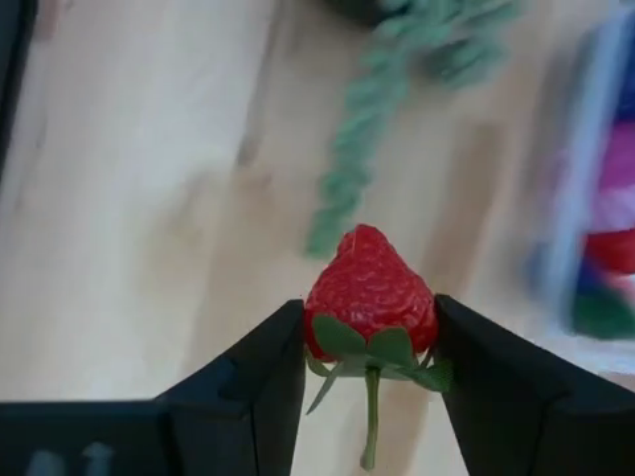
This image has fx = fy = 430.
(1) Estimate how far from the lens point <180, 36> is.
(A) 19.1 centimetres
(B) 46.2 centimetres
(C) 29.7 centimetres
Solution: A
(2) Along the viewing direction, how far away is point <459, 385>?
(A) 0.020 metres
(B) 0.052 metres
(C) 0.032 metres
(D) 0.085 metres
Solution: D
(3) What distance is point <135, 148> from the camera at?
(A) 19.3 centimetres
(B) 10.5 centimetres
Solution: A
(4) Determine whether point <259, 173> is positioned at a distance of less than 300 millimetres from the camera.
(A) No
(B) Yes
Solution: B
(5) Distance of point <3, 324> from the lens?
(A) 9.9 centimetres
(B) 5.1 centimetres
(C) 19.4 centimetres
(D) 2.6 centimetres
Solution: C
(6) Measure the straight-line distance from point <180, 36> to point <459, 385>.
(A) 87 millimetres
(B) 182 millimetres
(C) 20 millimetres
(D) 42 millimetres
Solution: B
